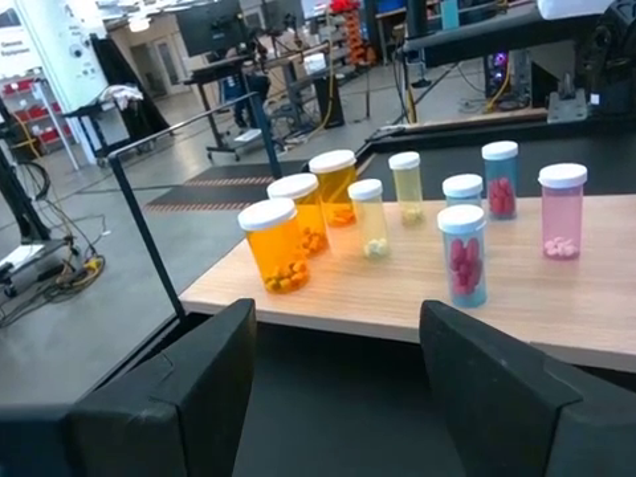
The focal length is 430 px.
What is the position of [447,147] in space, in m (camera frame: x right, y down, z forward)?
(0.194, -0.137, 0.654)

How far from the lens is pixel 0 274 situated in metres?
2.227

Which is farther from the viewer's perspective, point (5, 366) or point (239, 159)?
point (239, 159)

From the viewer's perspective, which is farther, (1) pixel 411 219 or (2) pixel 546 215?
(1) pixel 411 219

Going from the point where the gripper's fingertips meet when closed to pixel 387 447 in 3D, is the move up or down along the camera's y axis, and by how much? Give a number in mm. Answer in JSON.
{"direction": "down", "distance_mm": 99}

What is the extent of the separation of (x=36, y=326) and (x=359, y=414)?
6.717 feet

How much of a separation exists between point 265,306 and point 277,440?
0.346 ft

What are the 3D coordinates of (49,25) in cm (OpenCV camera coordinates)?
(-196.0, -155.5, 303.6)

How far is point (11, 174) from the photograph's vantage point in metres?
2.270

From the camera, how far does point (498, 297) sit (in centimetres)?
28.1

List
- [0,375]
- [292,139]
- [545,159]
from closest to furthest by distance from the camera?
[545,159], [0,375], [292,139]

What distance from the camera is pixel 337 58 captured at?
3488 mm

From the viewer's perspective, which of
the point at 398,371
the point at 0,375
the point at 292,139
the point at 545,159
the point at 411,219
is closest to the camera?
the point at 398,371

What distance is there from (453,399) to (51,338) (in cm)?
204.3

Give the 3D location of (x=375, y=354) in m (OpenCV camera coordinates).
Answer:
(0.041, 0.083, 0.310)

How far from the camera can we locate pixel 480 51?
799 mm

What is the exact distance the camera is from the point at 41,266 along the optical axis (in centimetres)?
239.2

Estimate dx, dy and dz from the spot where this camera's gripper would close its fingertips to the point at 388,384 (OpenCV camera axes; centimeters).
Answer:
(4.1, 7.7, 17.4)

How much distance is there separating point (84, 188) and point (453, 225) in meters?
3.869

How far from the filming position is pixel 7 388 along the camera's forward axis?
150.3 centimetres

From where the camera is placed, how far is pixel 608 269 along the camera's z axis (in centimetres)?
27.9

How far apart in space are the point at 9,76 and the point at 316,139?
2.559 meters

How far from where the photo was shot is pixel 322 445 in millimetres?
254

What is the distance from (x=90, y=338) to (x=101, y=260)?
769 mm

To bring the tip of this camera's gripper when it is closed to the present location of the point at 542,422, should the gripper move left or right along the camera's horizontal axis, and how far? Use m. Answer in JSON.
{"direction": "right", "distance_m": 0.027}

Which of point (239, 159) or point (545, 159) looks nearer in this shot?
point (545, 159)

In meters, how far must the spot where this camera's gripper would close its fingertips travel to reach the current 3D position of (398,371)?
0.200
